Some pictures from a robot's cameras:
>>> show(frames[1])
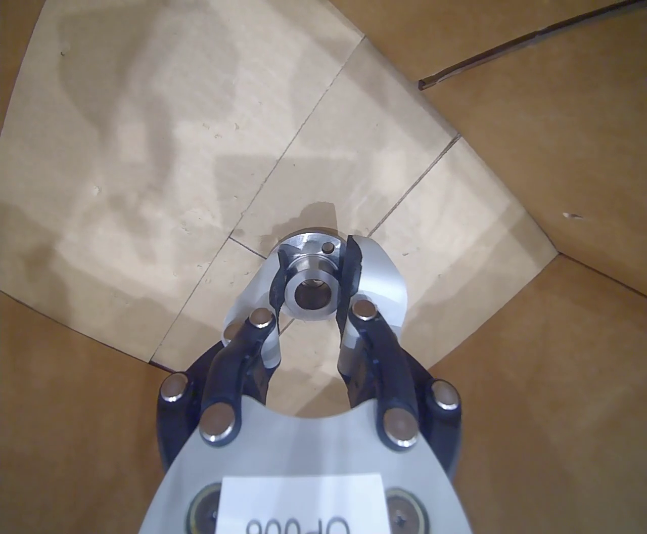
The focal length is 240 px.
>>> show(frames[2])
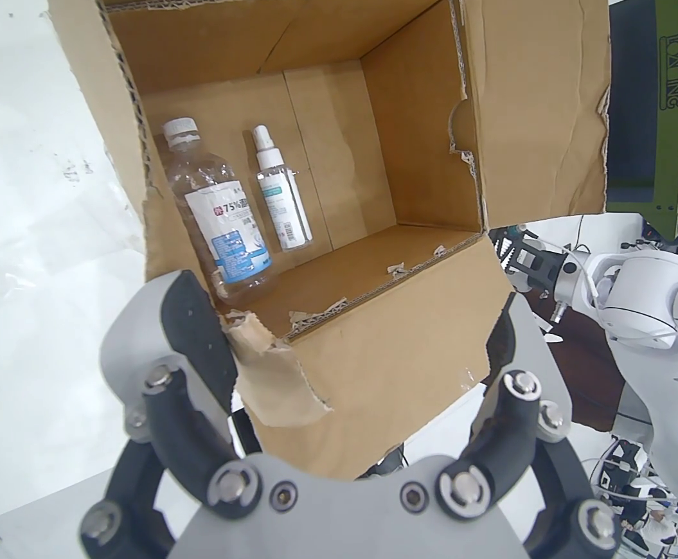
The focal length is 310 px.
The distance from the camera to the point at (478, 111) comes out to 0.292 m.
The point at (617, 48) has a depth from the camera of 0.951 m.
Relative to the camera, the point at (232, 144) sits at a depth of 0.331 m.
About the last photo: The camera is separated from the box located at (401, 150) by 0.390 m.
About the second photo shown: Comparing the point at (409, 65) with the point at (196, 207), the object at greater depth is the point at (409, 65).
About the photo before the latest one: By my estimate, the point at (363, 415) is 0.059 m from the camera.
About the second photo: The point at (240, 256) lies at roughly 0.299 m from the camera.
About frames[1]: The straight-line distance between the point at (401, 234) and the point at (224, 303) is 0.112 m.
